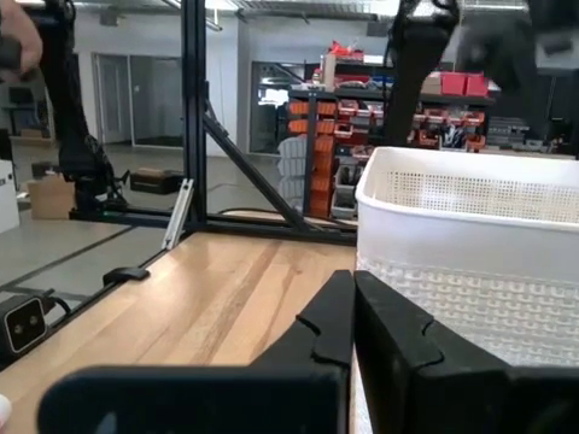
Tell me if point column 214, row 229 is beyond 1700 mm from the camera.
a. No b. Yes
a. No
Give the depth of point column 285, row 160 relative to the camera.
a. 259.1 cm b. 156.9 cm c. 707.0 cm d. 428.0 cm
a. 259.1 cm
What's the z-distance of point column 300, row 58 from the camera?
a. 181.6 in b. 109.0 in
a. 181.6 in
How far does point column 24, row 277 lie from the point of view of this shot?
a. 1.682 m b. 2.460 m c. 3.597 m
b. 2.460 m
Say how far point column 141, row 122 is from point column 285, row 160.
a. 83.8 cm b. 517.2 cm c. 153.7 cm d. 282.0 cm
d. 282.0 cm
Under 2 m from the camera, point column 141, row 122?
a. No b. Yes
a. No
